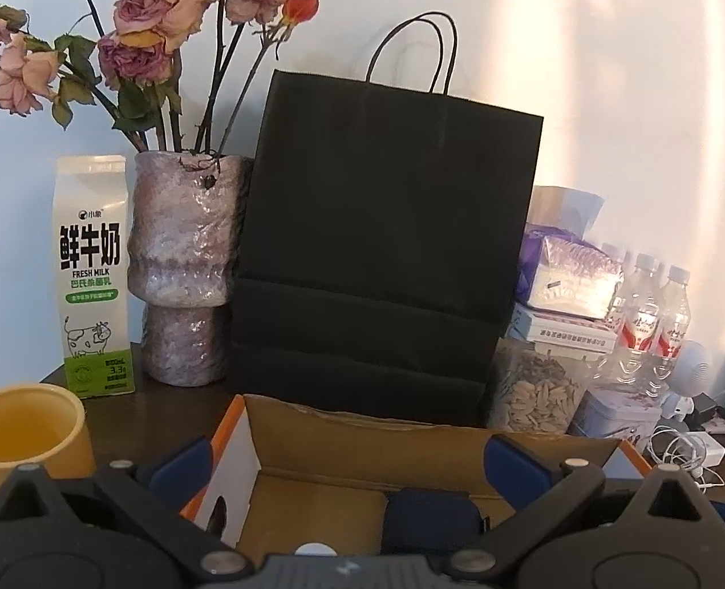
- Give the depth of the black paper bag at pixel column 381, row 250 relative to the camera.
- About 38.5 centimetres
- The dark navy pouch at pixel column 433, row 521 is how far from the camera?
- About 25.4 centimetres
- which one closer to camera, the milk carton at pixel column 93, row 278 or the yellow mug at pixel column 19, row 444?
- The yellow mug
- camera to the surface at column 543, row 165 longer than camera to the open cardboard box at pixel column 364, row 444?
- Yes
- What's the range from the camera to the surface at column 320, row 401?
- About 41.9 centimetres
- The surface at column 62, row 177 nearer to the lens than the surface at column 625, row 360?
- Yes
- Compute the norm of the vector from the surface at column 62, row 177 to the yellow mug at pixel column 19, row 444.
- About 23.6 centimetres
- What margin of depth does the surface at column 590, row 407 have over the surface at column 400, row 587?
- About 37.7 centimetres
